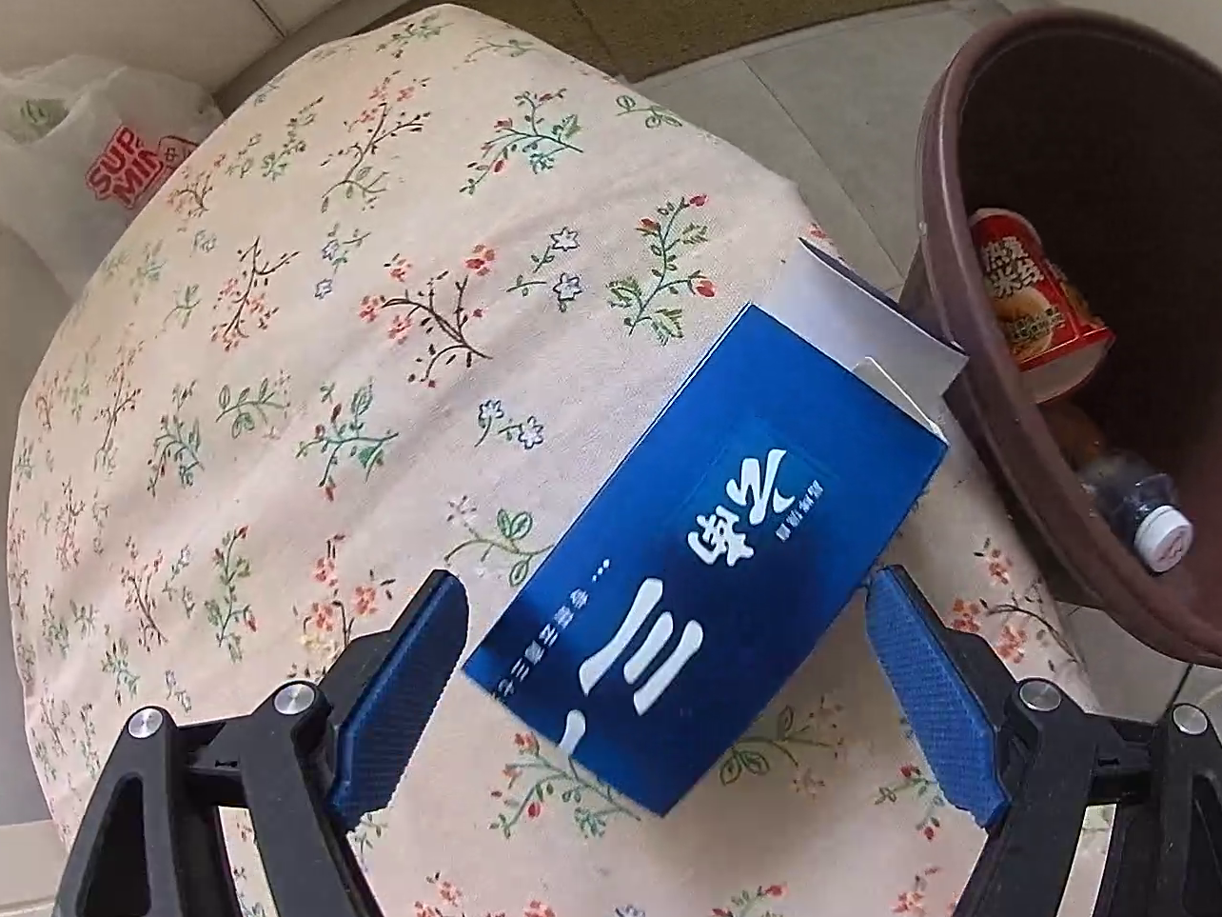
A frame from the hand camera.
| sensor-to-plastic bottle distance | 23.7 cm. |
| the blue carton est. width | 5.5 cm. |
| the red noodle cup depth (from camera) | 25.6 cm. |
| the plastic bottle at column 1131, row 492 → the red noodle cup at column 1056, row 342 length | 9.1 cm. |
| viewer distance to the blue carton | 11.8 cm. |
